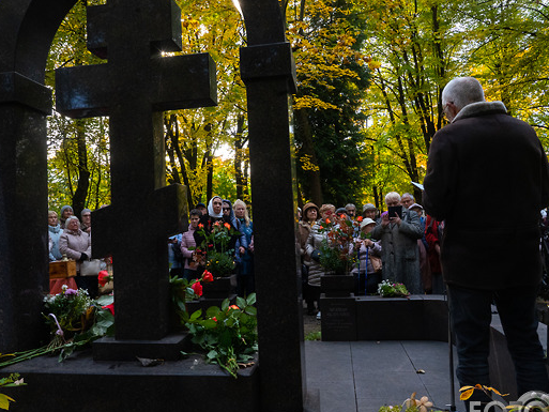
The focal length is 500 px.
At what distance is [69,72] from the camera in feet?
10.2

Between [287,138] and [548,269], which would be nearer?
[287,138]

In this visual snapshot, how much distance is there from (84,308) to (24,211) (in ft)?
2.47

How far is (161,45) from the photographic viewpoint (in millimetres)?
3100

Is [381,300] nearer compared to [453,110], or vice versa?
[453,110]

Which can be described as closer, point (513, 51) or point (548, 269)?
point (548, 269)

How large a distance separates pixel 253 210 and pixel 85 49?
37.6ft

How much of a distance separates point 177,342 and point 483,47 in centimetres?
1439

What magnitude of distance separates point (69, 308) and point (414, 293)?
5.58 metres

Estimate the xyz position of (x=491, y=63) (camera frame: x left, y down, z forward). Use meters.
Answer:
(-6.69, -4.41, 16.01)

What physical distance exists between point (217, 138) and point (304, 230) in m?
7.92

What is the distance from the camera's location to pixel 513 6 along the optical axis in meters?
12.8

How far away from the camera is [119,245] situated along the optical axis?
3032mm

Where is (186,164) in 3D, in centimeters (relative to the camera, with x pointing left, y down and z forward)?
(320, -152, 1808)

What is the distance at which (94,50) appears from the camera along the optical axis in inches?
124

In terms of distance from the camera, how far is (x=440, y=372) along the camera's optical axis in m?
5.12

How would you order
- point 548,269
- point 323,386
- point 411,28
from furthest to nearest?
point 411,28
point 548,269
point 323,386

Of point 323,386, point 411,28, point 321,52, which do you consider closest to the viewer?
point 323,386

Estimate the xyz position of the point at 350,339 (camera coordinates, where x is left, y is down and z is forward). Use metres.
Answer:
(-0.99, 1.75, 6.69)

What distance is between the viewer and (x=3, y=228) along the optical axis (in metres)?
3.05

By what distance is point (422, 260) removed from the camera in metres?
7.82

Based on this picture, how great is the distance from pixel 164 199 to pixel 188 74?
2.53ft

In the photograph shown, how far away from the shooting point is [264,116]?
2.81m
